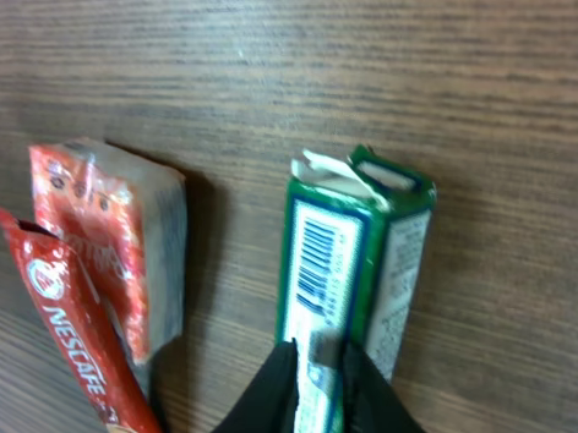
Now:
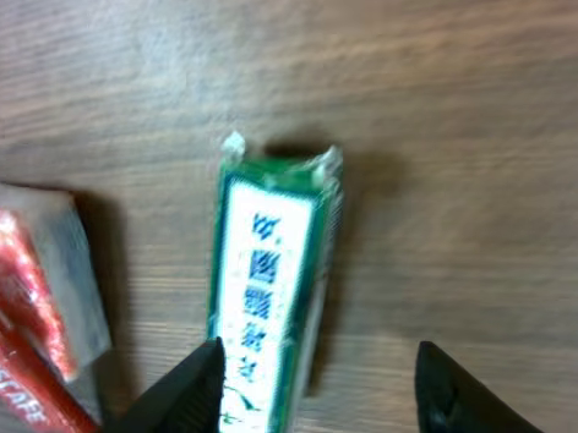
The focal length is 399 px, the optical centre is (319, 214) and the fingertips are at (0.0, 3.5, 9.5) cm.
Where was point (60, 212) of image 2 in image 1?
[171, 192]
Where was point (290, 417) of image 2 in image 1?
out of view
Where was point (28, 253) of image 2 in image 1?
[135, 232]
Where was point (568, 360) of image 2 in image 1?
out of view
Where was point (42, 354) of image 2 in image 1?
[118, 331]
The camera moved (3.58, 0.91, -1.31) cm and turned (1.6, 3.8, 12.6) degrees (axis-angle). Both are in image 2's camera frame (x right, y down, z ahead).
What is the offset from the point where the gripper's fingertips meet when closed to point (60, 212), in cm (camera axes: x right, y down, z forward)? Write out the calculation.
Same point in image 1: (171, 192)
Lens distortion: small
Without the rotation = (171, 192) rotated by (-1.6, -3.8, -12.6) degrees = (140, 239)
Disparity in x = 140 - 60 = 80 px
Pixels from centre = 140 - 319 = -179 px
Depth = (focal length × move right - pixels from centre × move ahead) / disparity = (399 × 3.58 - (-179) × (-1.31)) / 80 = (1428.42 - 234.49) / 80 = 1193.93 / 80 = 14.9 cm
Right of the camera ≈ -9.8 cm
Down from the camera ≈ -0.1 cm
From the fingertips = (right, down, depth) - fingertips = (-9.8, -0.1, 14.9) - (0.0, 3.5, 9.5) = (-9.8, -3.6, 5.4) cm
Would the fingertips close on that exact spot? no
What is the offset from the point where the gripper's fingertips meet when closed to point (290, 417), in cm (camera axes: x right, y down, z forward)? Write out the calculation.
Same point in image 1: out of view, so can't triangulate
Depth ≈ 13.0 cm
Right of the camera = (x - centre x) × depth / focal length = (290 - 319) × 13.0 / 399 = -0.9 cm
Down from the camera = (y - centre y) × depth / focal length = (417 - 214) × 13.0 / 399 = 6.6 cm
From the fingertips = (right, down, depth) - fingertips = (-0.9, 6.6, 13.0) - (0.0, 3.5, 9.5) = (-0.9, 3.1, 3.5) cm
Would the fingertips close on that exact spot? no
